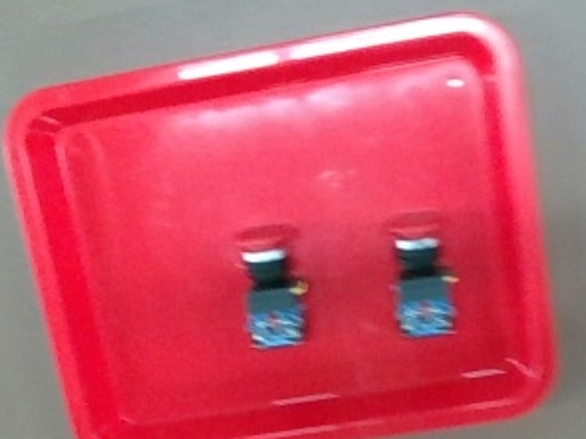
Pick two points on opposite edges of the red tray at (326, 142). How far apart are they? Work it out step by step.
Real size ≈ 32.9 cm
Edges: (43, 293), (538, 204)
Size in the image = √((538 − 43)² + (293 − 204)²) = 503 px
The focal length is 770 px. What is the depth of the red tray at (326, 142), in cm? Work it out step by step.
Depth = focal length × real size / size in the image = 770 × 32.9 / 503 = 50.4 cm
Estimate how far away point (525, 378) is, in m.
0.511
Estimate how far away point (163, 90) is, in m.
0.492
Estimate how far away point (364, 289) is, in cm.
52.8
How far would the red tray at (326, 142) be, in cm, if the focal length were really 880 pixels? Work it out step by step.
Depth = focal length × real size / size in the image = 880 × 32.9 / 503 = 57.6 cm
